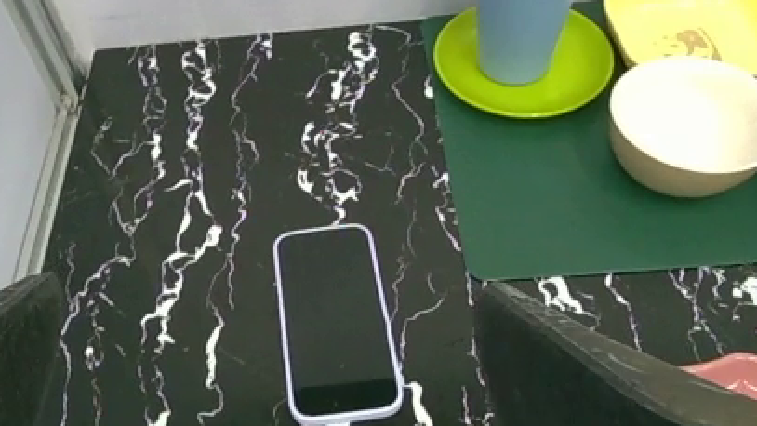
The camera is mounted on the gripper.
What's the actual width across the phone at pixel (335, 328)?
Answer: 7.8 centimetres
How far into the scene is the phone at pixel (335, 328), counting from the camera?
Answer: 52.1 centimetres
